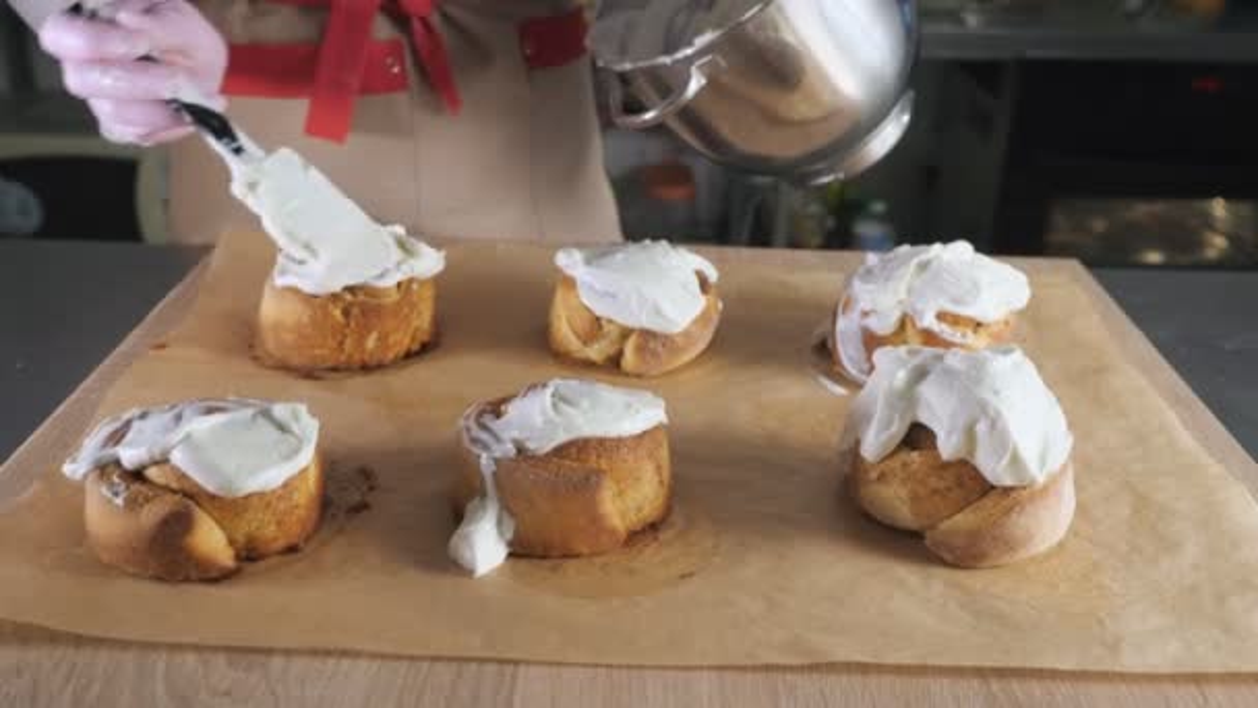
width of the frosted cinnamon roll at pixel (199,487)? 9.0 centimetres.
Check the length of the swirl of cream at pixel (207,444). 9.1 centimetres.
